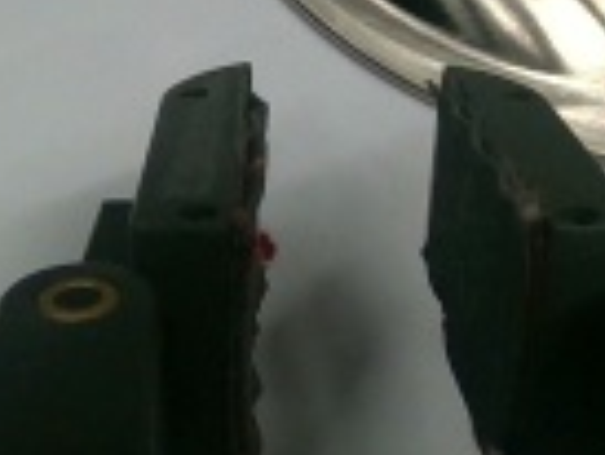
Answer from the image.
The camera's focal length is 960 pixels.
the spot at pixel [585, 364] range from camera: 75 millimetres.
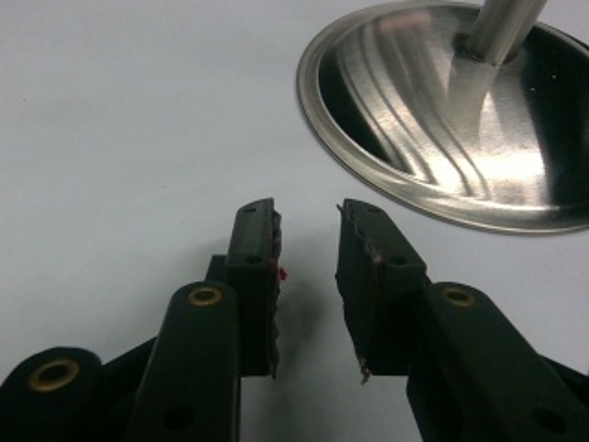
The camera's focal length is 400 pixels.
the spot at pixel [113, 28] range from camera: 192 millimetres.
